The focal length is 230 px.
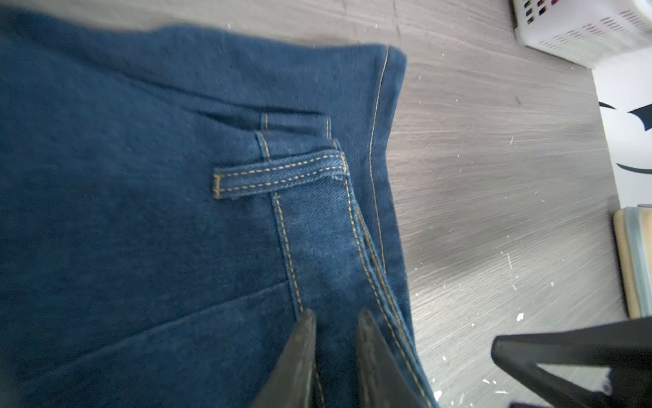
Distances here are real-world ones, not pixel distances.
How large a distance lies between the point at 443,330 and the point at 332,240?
0.152 m

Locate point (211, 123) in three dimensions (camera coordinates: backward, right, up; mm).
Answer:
(-116, -62, 34)

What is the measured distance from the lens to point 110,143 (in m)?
0.097

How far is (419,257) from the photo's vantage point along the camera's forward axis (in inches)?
7.67

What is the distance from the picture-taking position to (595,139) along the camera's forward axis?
0.403m

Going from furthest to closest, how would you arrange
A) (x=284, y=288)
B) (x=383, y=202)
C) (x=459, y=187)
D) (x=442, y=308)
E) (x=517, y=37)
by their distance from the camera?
(x=517, y=37), (x=459, y=187), (x=442, y=308), (x=383, y=202), (x=284, y=288)

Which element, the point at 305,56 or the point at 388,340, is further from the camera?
the point at 305,56

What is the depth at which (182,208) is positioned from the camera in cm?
10.4

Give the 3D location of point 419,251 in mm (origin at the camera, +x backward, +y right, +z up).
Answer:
(-195, 74, -44)

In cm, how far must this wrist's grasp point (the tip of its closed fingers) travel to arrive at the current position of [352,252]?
3.8

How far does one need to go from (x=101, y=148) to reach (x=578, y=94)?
2.012 feet

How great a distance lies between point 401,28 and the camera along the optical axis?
21.3cm

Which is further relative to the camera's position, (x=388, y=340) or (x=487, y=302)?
(x=487, y=302)

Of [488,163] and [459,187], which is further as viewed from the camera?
[488,163]

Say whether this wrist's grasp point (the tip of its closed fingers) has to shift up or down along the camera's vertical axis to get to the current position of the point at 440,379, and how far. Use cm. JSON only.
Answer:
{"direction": "down", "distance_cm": 9.4}

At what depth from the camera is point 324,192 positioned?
122 millimetres

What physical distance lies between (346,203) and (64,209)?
118 mm

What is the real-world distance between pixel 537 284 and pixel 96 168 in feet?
1.302

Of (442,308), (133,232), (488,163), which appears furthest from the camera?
(488,163)

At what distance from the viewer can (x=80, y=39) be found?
0.341 feet

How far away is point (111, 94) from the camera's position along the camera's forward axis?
10.3 centimetres

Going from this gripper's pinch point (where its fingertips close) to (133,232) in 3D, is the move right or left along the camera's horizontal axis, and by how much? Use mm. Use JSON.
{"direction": "left", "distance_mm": 84}

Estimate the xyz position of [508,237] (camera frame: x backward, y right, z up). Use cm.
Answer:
(-25.5, 19.6, -4.3)

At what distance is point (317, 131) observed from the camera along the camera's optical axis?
0.463 ft

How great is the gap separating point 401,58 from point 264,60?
0.113 metres

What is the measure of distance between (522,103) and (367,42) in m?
0.246

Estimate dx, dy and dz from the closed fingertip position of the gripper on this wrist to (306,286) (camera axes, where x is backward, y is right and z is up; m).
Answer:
(-0.023, -0.013, 0.008)
